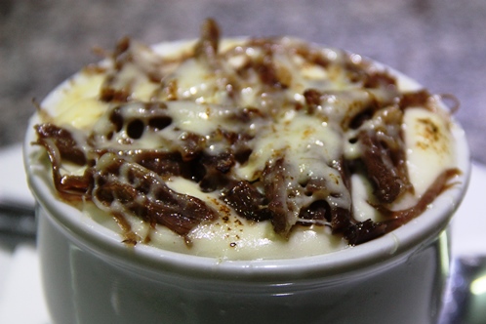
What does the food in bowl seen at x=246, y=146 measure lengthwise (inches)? 3.4
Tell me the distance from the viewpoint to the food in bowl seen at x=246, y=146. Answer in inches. 8.3
